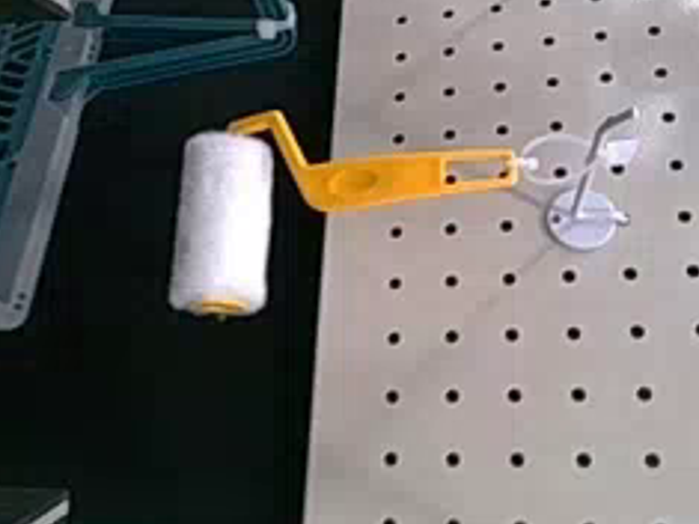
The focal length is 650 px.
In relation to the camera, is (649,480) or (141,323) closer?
(649,480)

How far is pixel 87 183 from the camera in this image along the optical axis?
1.375ft

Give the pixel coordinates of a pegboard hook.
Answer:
(581, 189)

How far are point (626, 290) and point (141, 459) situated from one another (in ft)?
0.85

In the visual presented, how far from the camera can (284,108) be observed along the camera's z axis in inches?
16.01

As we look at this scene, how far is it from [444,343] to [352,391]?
4.9cm

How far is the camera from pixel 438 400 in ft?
0.97

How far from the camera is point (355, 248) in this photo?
1.104ft

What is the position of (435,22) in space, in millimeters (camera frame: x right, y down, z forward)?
(52, -144, 381)

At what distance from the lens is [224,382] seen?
0.35 meters

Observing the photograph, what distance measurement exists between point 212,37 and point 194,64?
0.02 m

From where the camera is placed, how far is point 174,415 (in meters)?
0.35

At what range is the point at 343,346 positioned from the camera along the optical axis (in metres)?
0.32

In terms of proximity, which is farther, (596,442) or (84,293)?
(84,293)

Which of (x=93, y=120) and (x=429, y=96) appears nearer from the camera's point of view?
(x=429, y=96)

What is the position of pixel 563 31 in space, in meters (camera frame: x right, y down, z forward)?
(0.122, -0.131, 0.357)

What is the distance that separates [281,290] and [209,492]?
110mm

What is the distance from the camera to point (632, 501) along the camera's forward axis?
261mm
